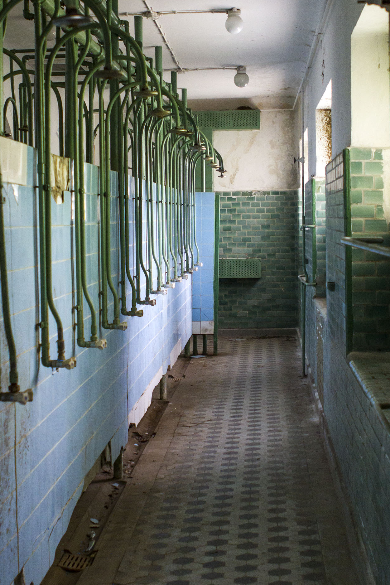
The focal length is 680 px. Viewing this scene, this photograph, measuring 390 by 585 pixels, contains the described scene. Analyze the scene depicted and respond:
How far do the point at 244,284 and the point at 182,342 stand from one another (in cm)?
293

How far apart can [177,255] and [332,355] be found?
2596 millimetres

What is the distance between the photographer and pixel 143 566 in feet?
11.4

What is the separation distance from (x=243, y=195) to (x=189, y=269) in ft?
10.6

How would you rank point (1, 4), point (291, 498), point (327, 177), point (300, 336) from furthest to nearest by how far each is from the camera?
1. point (300, 336)
2. point (327, 177)
3. point (291, 498)
4. point (1, 4)

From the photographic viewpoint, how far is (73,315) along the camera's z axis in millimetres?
3258

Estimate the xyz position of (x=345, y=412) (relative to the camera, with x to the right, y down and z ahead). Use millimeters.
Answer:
(880, 696, 4082)

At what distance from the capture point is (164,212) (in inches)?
242

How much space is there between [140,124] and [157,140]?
972mm

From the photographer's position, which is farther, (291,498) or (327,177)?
(327,177)

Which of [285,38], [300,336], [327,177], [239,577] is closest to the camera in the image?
[239,577]

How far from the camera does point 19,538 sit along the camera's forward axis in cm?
256

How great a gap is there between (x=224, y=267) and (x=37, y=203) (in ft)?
26.0

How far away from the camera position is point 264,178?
1044 cm

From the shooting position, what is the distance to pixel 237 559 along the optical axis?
354 cm

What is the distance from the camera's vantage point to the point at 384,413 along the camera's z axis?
2.52 metres

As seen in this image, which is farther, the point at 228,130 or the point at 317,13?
the point at 228,130

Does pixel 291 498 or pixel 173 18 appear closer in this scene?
pixel 291 498

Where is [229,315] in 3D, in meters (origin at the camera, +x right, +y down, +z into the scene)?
(0.53, 0.36, 10.78)

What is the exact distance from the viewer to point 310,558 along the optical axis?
3559mm

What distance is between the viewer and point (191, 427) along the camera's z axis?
585cm

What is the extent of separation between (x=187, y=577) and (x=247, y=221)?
303 inches

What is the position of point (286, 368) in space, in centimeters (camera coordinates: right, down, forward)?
(107, 88, 814)
